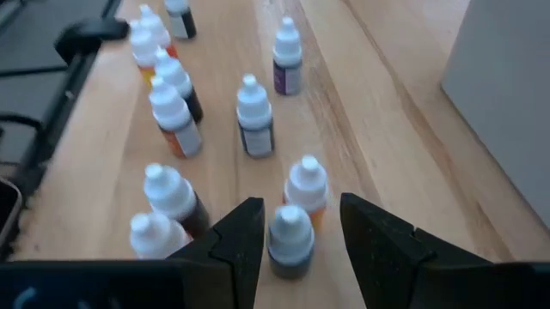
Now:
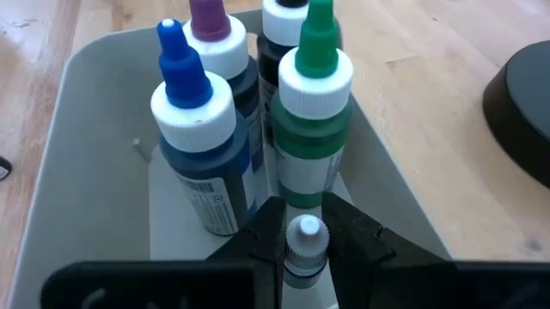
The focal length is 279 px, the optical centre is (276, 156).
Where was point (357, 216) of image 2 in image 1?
on the gripper
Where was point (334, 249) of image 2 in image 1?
on the gripper
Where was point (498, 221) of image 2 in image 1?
out of view
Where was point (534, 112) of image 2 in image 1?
out of view
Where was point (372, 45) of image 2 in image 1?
out of view
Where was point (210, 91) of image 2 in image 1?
moved
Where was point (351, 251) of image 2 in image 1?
on the gripper
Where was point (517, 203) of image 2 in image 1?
out of view
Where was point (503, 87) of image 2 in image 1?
out of view
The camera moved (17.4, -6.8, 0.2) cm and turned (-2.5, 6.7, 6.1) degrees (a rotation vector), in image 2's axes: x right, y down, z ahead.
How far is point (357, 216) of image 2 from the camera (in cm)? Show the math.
Match in image 1: it moves with the camera, so can't triangulate
Estimated depth ≈ 8.3 cm
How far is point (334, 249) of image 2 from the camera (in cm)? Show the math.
Match in image 1: it moves with the camera, so can't triangulate
Estimated depth ≈ 8.5 cm
